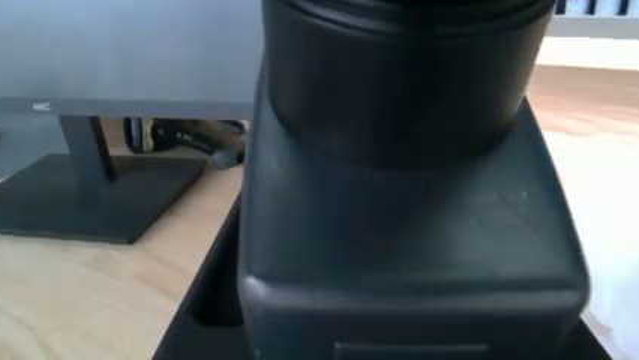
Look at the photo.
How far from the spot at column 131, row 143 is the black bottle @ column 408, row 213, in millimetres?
628
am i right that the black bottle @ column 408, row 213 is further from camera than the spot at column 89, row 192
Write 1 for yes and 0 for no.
0
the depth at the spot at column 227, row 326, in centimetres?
7.9
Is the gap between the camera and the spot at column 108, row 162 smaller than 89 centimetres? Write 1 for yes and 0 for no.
1
